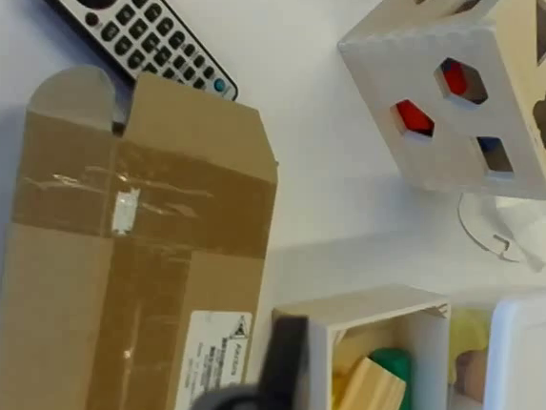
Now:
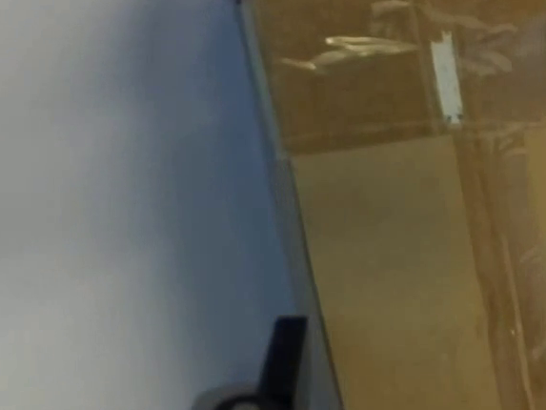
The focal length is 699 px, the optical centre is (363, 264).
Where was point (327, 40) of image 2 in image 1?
[54, 175]
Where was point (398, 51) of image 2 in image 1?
[92, 190]
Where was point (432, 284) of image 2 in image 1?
[69, 310]
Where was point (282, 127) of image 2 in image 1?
[13, 207]
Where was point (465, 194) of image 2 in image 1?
[115, 272]
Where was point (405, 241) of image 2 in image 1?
[62, 283]
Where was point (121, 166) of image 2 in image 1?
out of view
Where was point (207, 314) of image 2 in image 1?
out of view
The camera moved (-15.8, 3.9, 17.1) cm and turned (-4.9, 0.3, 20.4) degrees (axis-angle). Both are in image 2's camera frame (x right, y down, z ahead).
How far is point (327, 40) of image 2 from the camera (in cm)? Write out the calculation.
Match in image 1: (54, 175)
Lens distortion: small
With the camera's turn undone = (54, 175) rotated by (4.9, -0.3, -20.4) degrees = (25, 230)
Shift in x = 25 - 327 = -302 px
Pixels from centre = 25 - 363 = -338 px
Depth = (focal length * move right - pixels from centre * move ahead) / shift = (699 * (-15.8) - (-338) * 17.1) / (-302) = (-11044.2 - (-5779.8)) / (-302) = -5264.4 / (-302) = 17.4 cm
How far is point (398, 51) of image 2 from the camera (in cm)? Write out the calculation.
Match in image 1: (92, 190)
Lens distortion: small
With the camera's turn undone = (92, 190) rotated by (4.9, -0.3, -20.4) degrees = (67, 231)
Shift in x = 67 - 398 = -331 px
Pixels from centre = 67 - 363 = -296 px
Depth = (focal length * move right - pixels from centre * move ahead) / shift = (699 * (-15.8) - (-296) * 17.1) / (-331) = (-11044.2 - (-5061.6)) / (-331) = -5982.6 / (-331) = 18.1 cm
